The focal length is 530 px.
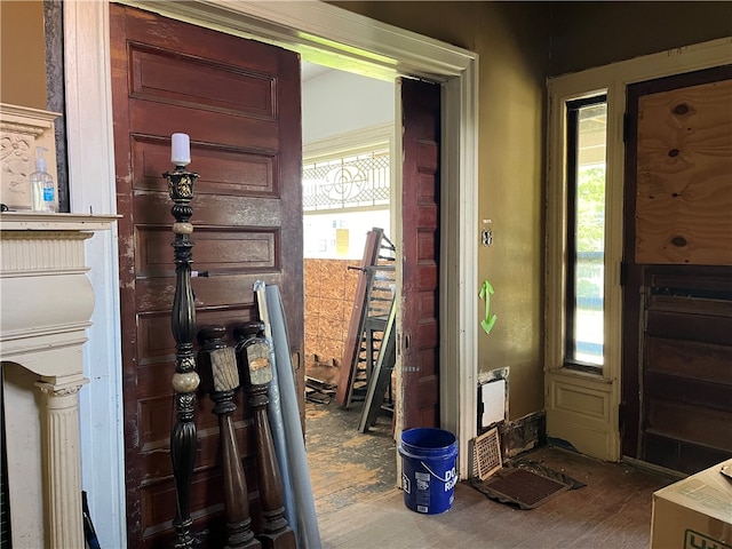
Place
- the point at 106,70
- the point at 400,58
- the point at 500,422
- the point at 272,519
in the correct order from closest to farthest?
1. the point at 106,70
2. the point at 272,519
3. the point at 400,58
4. the point at 500,422

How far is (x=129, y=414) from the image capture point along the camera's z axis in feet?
5.99

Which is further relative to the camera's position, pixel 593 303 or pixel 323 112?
pixel 323 112

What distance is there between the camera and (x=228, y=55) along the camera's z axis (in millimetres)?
2039

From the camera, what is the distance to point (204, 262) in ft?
6.62

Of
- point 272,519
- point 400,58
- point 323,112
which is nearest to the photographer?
point 272,519

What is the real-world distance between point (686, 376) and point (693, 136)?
1.25 meters

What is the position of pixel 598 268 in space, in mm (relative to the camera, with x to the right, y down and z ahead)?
(1398, -38, 3166)

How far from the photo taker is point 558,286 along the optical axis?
327cm

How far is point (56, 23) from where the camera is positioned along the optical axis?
159 cm

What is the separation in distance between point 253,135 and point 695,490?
184 centimetres

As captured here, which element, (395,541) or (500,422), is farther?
(500,422)

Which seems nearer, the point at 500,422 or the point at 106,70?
the point at 106,70

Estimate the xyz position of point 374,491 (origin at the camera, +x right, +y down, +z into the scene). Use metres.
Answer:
(0.05, 1.15, 2.81)

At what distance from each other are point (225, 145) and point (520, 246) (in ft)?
6.15

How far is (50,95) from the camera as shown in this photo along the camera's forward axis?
1585mm

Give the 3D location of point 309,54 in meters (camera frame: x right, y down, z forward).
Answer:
(-0.25, -0.97, 2.33)

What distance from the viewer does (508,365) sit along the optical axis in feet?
10.3

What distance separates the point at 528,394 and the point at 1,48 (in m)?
3.04

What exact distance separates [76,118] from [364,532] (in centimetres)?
203

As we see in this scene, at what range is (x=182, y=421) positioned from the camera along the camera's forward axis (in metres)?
1.80

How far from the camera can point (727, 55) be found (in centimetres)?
256

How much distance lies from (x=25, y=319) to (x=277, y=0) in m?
1.44
